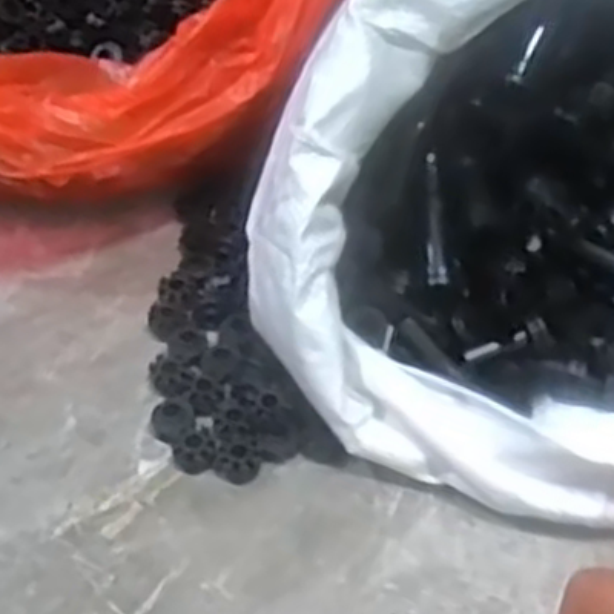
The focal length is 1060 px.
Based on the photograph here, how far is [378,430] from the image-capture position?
434mm

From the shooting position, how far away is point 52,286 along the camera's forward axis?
533mm

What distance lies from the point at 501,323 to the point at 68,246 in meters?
0.23

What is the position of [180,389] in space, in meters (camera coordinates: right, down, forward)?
(-0.057, 0.037, 0.476)

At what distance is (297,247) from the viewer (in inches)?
16.60

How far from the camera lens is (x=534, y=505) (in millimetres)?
419

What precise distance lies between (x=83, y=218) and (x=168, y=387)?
13.6 cm

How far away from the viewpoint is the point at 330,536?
432 mm

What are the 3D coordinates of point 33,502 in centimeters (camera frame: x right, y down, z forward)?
(-11.6, 8.3, 44.3)

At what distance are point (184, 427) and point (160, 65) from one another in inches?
7.05

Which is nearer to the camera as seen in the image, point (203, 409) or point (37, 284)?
point (203, 409)

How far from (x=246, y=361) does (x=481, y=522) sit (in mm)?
125

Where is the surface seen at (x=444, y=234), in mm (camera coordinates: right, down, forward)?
(60, -32, 468)

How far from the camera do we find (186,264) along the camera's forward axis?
52.9 cm

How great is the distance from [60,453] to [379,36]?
0.22 m

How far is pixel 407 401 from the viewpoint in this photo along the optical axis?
43.5 cm

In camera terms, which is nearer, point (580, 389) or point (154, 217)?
point (580, 389)

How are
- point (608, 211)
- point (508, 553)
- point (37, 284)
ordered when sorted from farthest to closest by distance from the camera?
point (37, 284)
point (608, 211)
point (508, 553)

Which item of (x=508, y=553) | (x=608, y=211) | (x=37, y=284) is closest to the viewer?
(x=508, y=553)

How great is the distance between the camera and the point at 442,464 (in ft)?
1.42

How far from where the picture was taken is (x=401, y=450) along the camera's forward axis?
435 mm

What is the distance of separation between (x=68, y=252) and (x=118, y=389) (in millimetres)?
101

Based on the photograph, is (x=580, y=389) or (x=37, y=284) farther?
(x=37, y=284)
